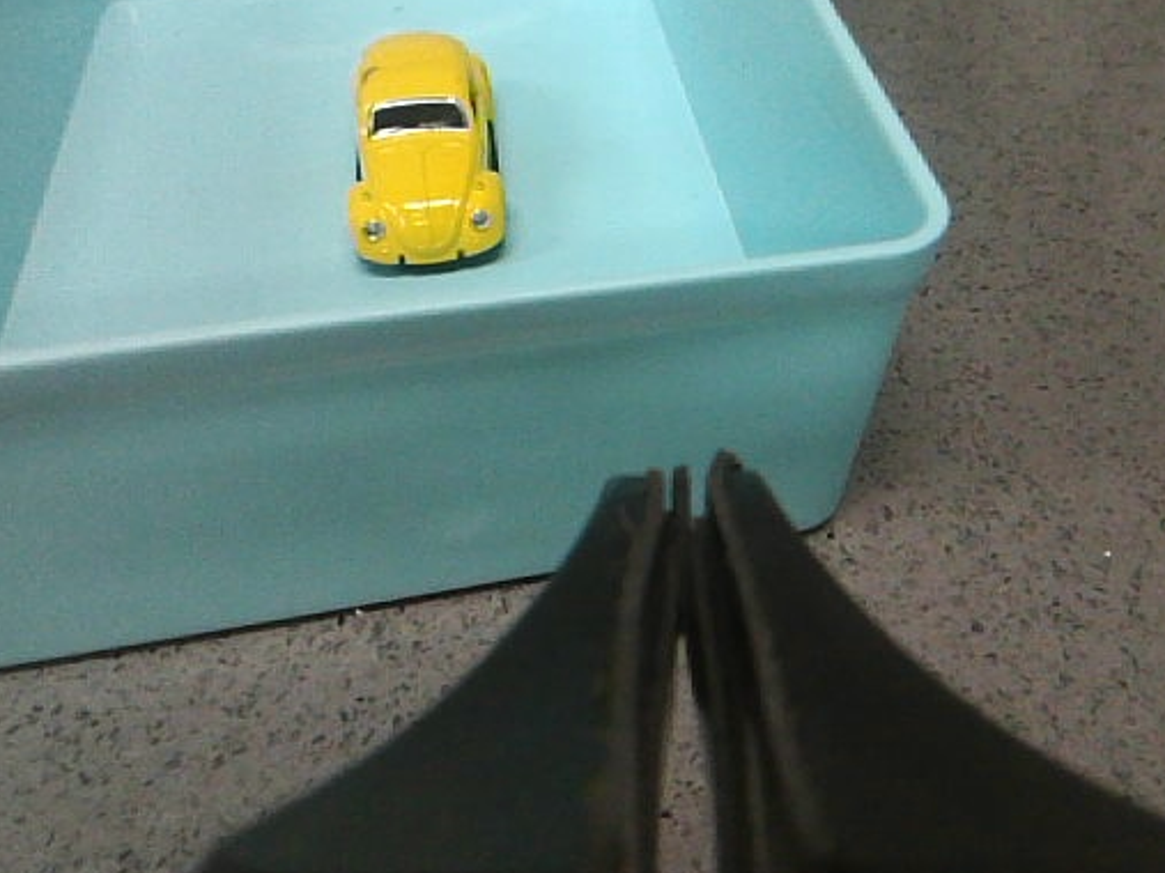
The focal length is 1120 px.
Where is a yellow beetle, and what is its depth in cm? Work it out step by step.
Location: (423, 145)
Edge pixels: (357, 150), (497, 150)
Apparent span = 497 - 357 = 140 px
Actual span ≈ 4.4 cm
Depth = focal length * actual span / apparent span = 1120 * 4.4 / 140 = 35.2 cm
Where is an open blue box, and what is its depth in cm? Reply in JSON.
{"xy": [407, 410], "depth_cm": 21.3}
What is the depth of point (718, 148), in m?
0.376
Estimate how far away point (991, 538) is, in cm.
28.2
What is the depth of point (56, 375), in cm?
18.6
